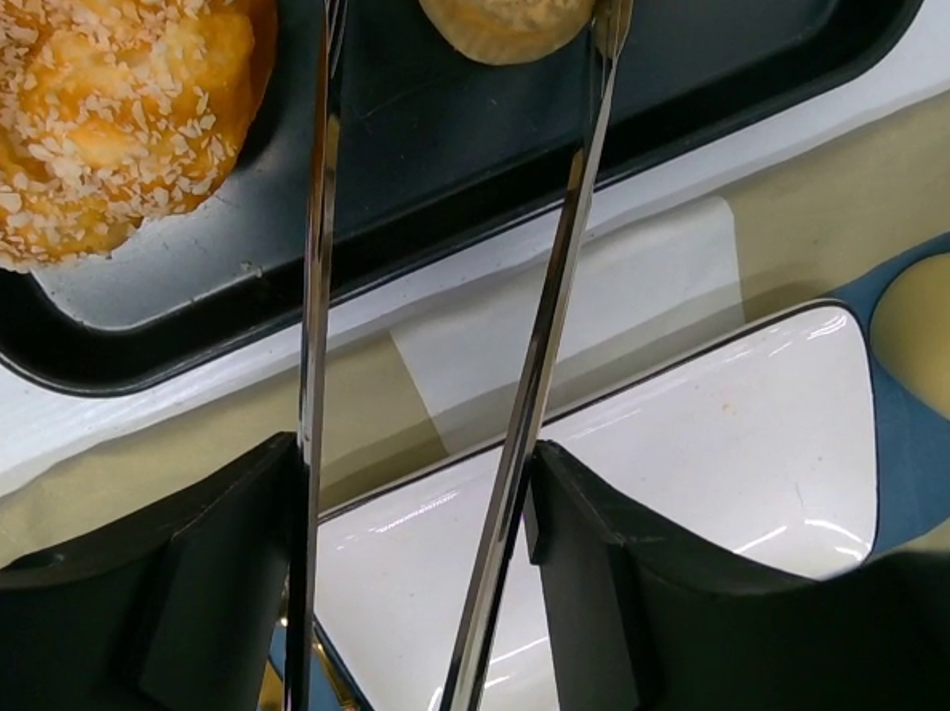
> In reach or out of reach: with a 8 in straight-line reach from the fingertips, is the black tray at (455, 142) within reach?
Yes
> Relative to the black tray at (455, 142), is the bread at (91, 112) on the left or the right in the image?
left
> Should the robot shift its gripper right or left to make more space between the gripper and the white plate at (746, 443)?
left
